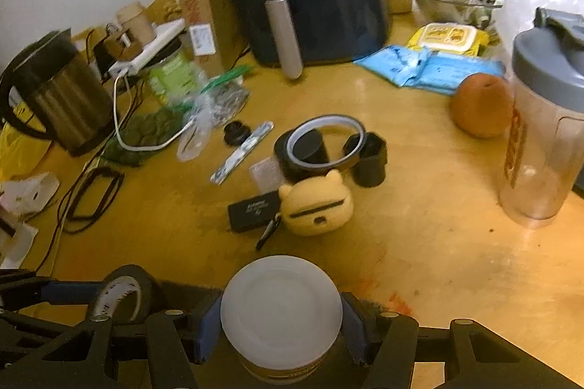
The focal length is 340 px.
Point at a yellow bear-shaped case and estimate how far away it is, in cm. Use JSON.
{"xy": [316, 204], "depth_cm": 31.7}
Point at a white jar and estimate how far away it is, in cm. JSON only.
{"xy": [282, 304], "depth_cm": 12.7}
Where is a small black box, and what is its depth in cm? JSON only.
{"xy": [252, 213], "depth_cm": 36.8}
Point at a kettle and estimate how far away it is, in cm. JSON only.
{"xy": [58, 92], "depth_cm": 55.1}
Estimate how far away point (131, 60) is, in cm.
48.8
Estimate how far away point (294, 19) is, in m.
0.480
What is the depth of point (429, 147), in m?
0.376
